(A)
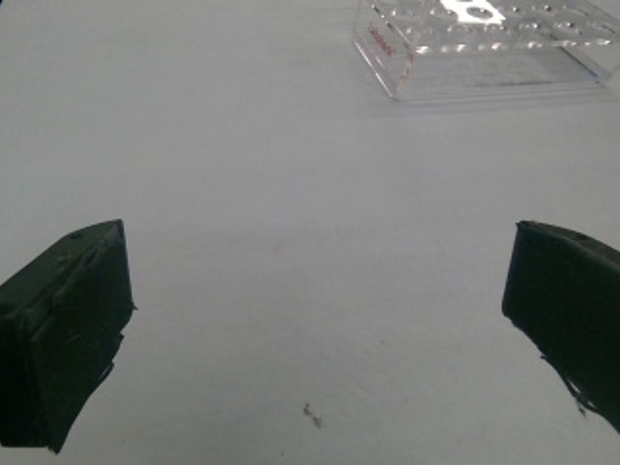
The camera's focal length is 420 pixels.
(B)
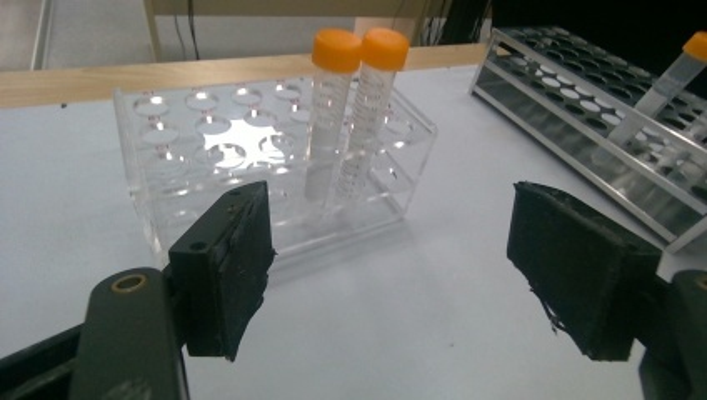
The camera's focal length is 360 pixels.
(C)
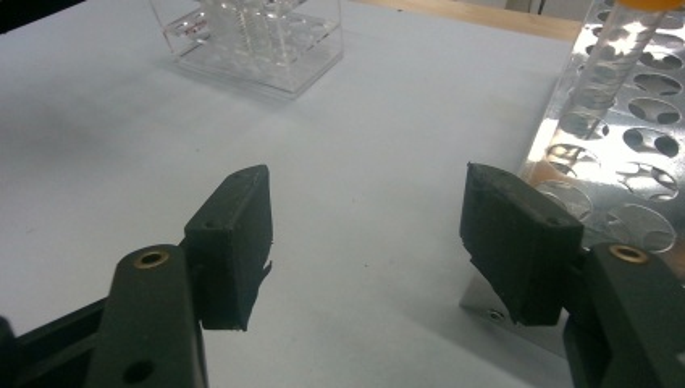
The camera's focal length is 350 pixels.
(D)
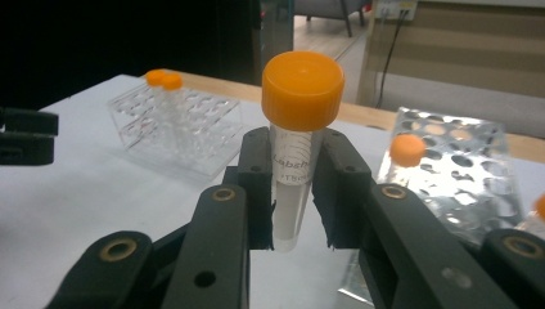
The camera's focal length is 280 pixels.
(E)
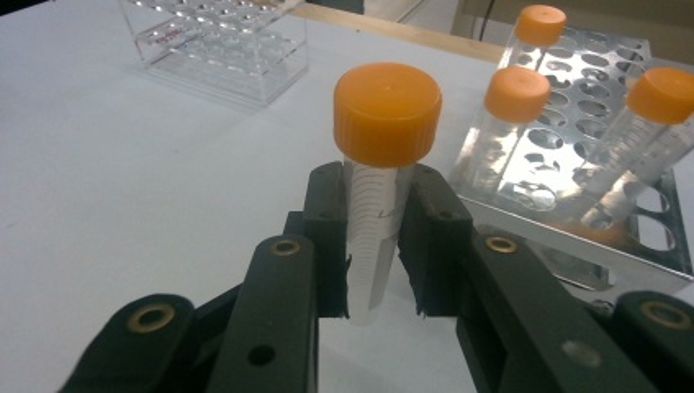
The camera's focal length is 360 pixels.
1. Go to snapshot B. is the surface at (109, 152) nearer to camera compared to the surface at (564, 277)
no
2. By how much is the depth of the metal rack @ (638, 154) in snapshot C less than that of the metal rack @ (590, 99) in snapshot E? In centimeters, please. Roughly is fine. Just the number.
9
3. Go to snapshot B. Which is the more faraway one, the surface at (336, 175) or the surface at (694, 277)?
surface at (336, 175)
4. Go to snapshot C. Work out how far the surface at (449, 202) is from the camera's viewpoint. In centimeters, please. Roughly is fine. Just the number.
22
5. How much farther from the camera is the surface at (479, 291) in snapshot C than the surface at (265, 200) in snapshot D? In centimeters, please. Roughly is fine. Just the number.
8
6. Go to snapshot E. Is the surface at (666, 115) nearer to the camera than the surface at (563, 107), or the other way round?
surface at (666, 115)
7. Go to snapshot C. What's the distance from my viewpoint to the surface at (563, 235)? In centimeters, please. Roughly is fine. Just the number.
7
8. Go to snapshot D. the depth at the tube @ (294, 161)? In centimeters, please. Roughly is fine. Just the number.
8
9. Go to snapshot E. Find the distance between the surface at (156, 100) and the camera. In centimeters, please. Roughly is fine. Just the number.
33
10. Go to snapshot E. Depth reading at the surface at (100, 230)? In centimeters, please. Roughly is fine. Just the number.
23
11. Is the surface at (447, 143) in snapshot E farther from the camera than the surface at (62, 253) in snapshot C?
yes
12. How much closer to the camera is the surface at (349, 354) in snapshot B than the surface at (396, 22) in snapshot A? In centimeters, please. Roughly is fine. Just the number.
7
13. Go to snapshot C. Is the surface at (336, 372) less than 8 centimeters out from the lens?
no
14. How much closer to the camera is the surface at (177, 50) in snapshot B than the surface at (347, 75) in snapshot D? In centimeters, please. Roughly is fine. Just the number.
90
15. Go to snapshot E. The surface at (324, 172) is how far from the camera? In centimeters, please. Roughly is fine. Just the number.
10
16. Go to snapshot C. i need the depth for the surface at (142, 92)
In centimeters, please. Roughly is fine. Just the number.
32
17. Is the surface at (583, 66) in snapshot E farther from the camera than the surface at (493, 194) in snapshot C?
yes
